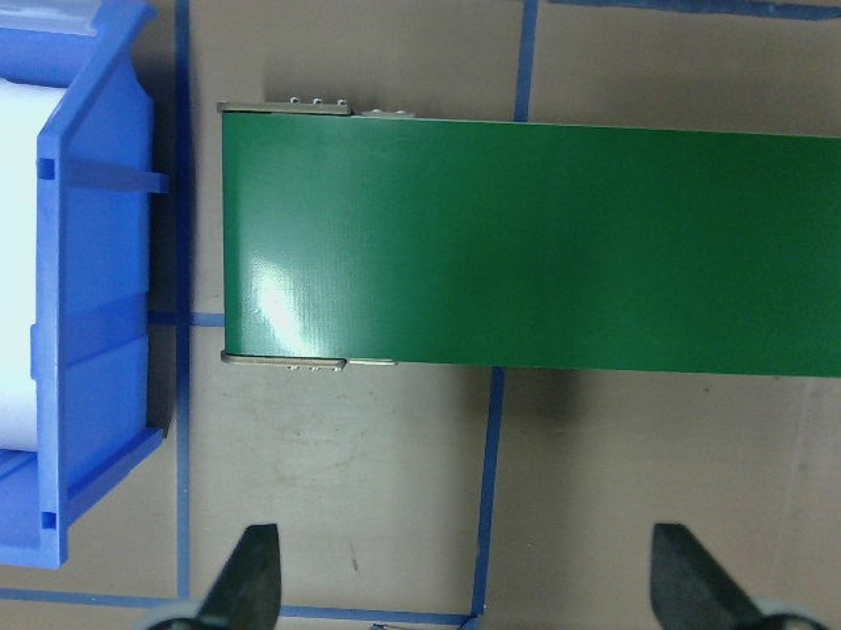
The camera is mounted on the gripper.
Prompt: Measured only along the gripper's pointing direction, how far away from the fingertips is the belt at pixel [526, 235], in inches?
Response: About 9.0in, forward only.

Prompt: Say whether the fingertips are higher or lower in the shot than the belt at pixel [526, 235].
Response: In the shot, the fingertips appear lower than the belt at pixel [526, 235].

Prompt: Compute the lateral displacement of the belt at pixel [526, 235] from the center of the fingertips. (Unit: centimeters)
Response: It comes to 4.9cm right.

